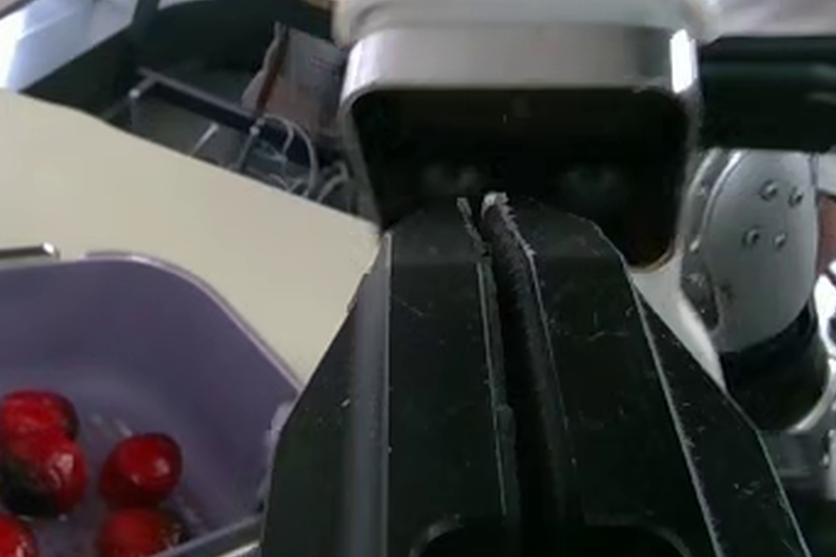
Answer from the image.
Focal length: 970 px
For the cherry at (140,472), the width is 2.8 centimeters.
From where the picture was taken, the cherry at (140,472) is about 35.2 centimeters away.
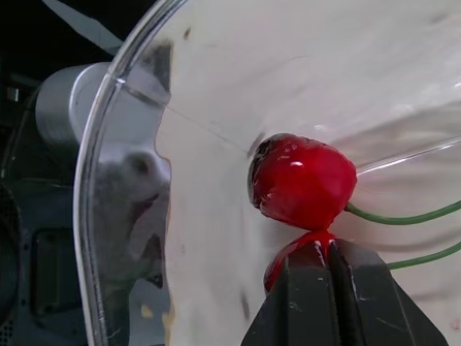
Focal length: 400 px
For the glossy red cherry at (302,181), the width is 2.8 centimeters.
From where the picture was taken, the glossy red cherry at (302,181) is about 10.1 centimeters away.
